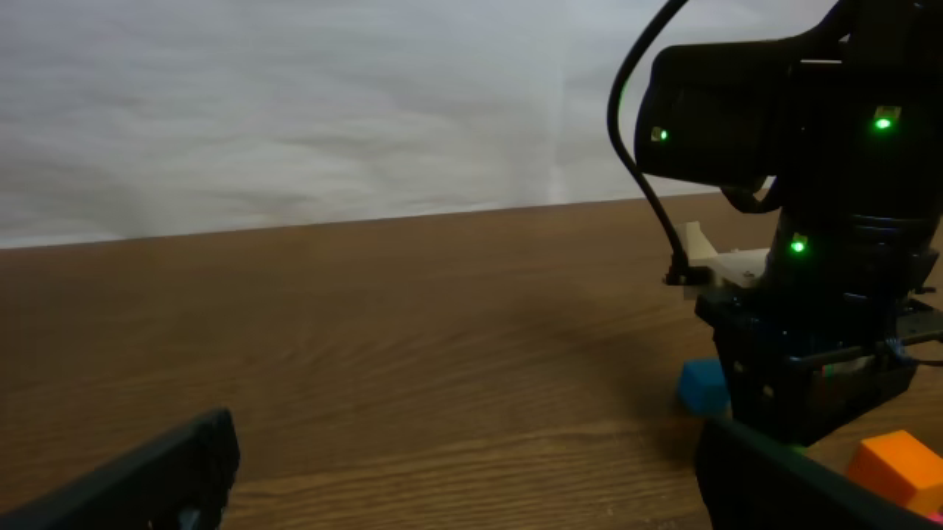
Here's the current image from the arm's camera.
gap fingertips the orange cube at column 895, row 465 (inches): 10.3
gap fingertips the blue cube at column 702, row 384 (inches): 11.4
